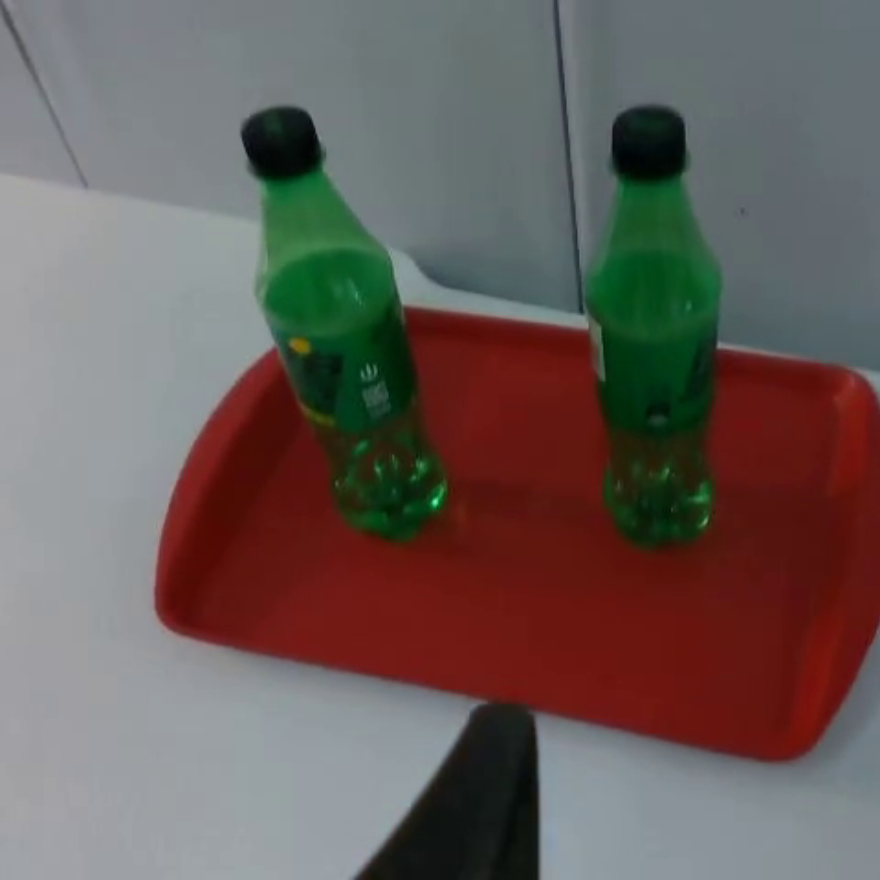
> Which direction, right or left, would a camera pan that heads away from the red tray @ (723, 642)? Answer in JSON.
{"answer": "left"}
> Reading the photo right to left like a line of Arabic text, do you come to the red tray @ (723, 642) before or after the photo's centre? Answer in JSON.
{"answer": "before"}
